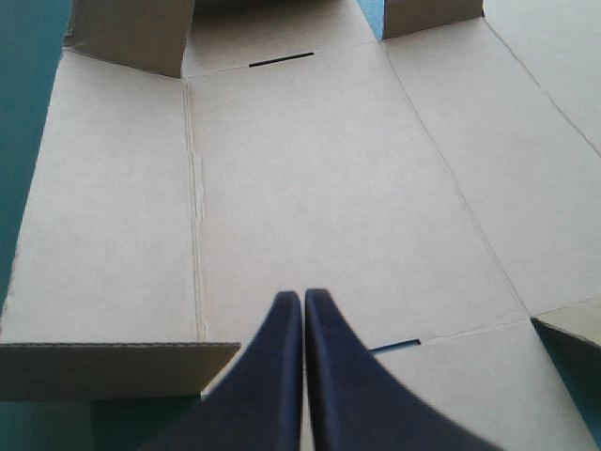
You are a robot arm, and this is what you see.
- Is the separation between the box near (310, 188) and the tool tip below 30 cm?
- yes
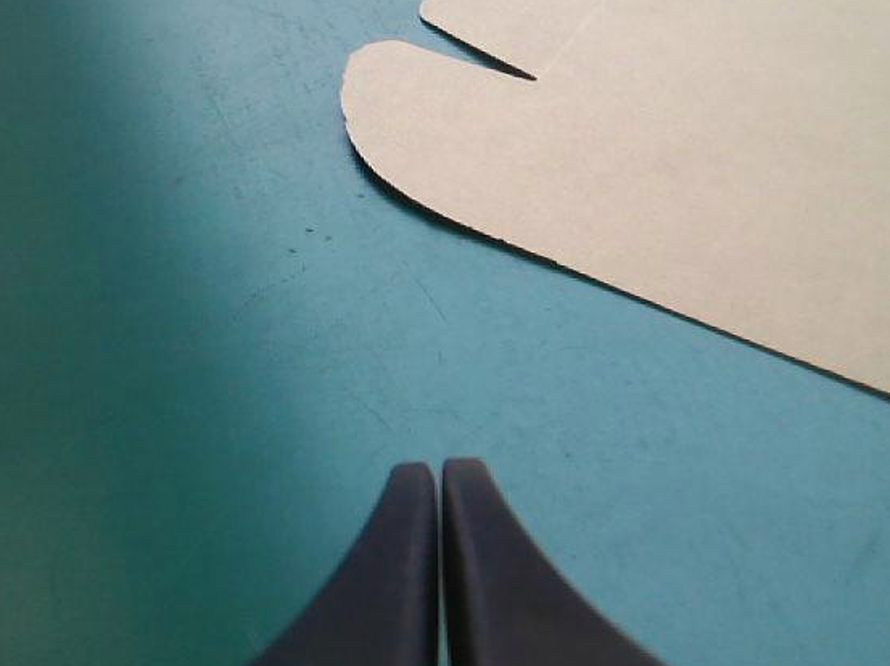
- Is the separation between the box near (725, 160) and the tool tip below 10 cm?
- no
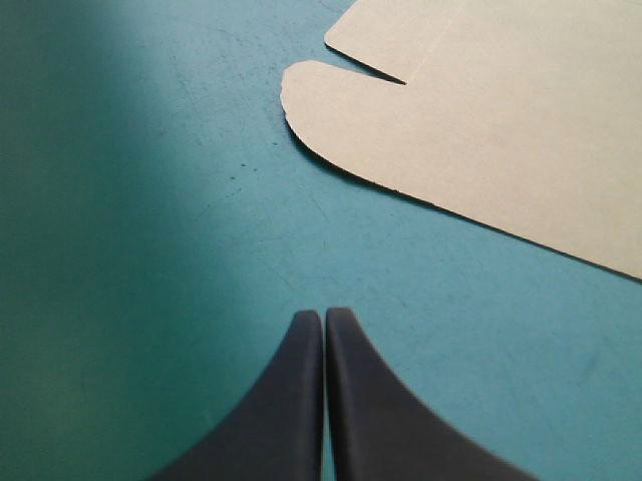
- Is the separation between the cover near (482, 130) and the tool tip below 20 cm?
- no
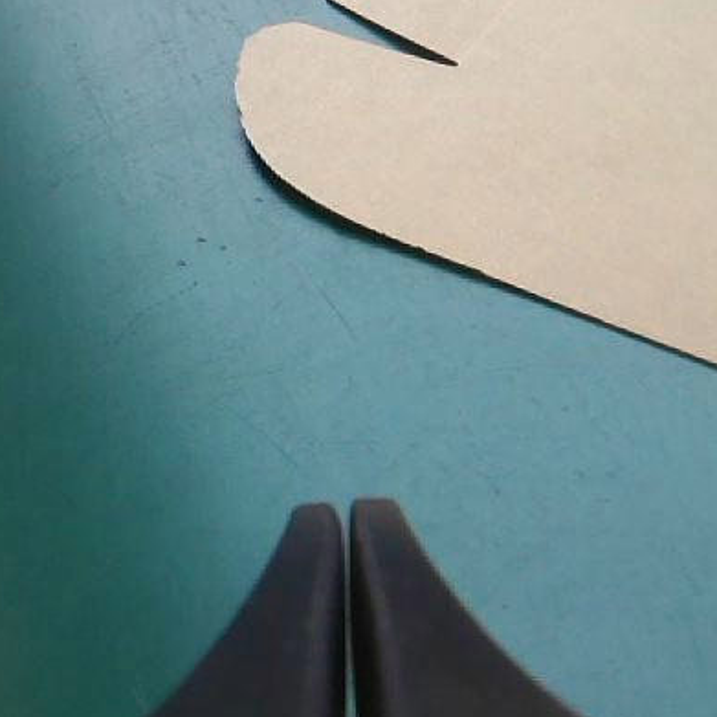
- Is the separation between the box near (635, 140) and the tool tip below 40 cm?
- yes
